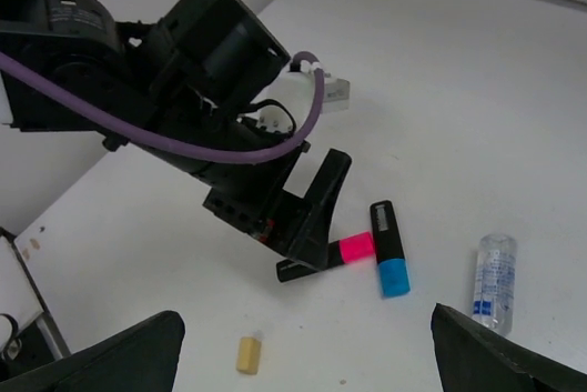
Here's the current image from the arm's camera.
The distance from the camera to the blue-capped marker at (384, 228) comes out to 17.2 inches.
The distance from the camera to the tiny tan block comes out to 16.5 inches.
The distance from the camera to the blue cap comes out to 16.2 inches.
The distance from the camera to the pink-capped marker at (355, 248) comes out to 17.2 inches.
